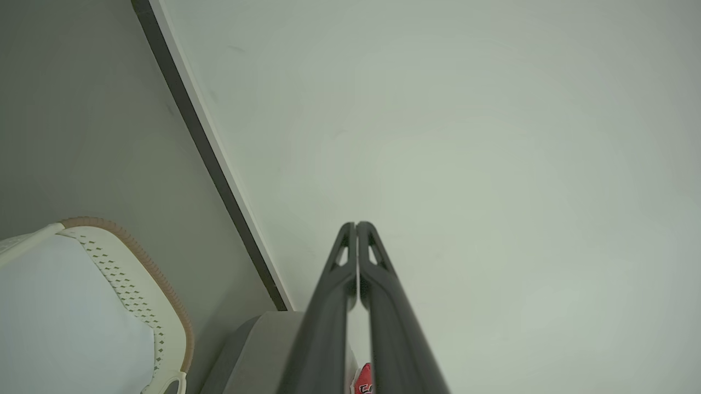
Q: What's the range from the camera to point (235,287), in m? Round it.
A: About 0.79 metres.
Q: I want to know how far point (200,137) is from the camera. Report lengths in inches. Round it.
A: About 26 inches.
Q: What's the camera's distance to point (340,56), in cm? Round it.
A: About 54 centimetres.
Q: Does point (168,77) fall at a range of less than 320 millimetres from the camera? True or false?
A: False.
